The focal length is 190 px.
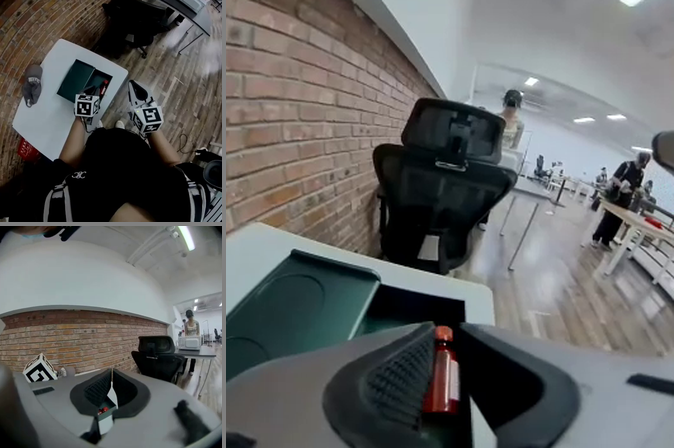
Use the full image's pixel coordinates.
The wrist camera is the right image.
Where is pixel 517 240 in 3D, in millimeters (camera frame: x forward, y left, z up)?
(2498, -903, -219)

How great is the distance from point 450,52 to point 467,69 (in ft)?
3.195

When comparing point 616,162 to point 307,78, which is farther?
point 616,162

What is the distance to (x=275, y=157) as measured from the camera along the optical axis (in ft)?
1.334

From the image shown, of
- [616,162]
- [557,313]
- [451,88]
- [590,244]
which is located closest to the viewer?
[557,313]

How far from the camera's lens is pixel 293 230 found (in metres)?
0.540

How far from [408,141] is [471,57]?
8.577ft

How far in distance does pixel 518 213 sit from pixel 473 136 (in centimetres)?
312.0

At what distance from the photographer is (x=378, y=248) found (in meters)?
1.452

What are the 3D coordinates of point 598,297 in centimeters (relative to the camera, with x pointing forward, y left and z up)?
(167.3, -158.4, -77.0)

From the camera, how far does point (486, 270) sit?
1.805 m

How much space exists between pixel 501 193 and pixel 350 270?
2.002 feet

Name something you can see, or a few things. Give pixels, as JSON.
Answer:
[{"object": "small bottle", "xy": [444, 373]}, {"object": "box lid", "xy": [257, 328]}]

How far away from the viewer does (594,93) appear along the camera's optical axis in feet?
7.122

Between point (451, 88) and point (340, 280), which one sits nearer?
point (340, 280)

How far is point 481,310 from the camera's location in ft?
1.057

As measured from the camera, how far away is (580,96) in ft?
7.877

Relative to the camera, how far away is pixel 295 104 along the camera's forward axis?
412mm
